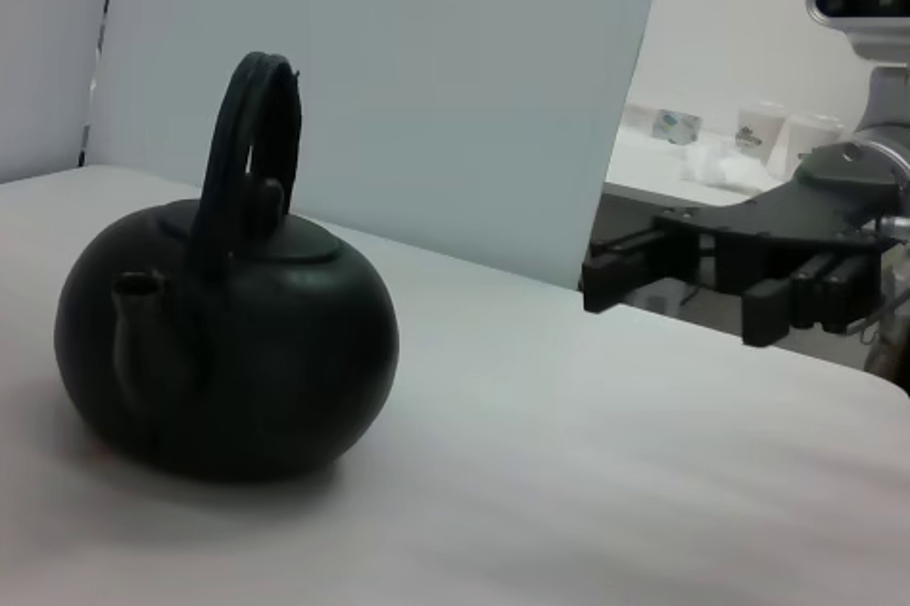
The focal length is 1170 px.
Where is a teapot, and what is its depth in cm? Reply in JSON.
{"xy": [233, 330], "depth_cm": 40.4}
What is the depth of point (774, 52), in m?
2.28
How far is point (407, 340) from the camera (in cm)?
63.9
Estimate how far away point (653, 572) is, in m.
0.43
